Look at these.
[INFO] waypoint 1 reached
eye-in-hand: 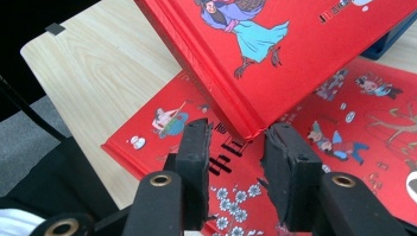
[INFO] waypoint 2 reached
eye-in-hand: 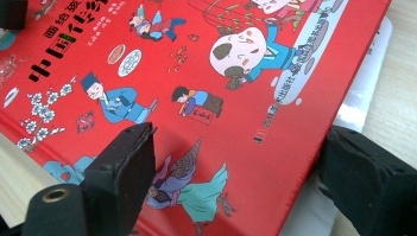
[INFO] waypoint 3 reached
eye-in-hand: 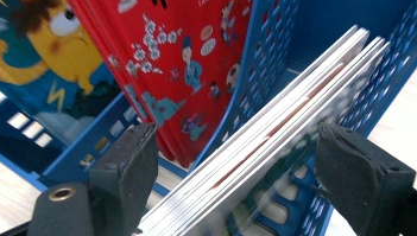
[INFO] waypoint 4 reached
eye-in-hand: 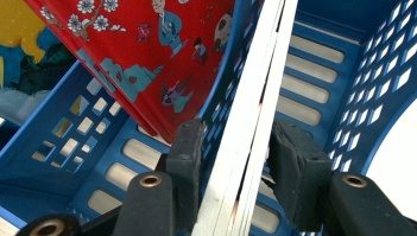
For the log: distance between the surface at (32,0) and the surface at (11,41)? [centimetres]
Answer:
8 centimeters.
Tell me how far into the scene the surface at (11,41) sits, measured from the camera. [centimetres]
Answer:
17 centimeters.
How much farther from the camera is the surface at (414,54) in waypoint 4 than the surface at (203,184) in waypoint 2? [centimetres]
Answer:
3 centimeters.
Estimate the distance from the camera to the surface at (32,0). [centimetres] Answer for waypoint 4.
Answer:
10 centimeters.
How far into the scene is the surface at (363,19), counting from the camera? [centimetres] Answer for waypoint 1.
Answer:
12 centimeters.
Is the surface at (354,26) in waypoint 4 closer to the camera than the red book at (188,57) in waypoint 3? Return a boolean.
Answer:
False
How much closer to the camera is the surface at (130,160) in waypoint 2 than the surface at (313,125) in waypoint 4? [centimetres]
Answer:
15 centimeters.
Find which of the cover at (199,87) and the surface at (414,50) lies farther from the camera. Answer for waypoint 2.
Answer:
The surface at (414,50).
